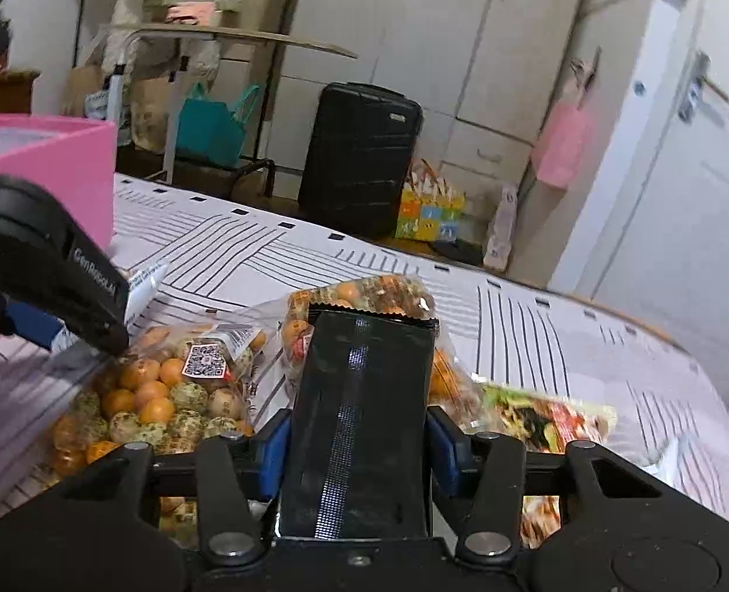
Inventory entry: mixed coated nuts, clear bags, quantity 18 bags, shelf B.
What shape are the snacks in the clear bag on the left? Small and round
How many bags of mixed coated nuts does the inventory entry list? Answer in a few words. 18 bags
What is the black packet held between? The gripper's jaws
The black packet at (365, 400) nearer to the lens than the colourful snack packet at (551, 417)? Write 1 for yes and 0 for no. 1
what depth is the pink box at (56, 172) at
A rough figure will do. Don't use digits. twenty-two centimetres
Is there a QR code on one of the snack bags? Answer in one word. Yes
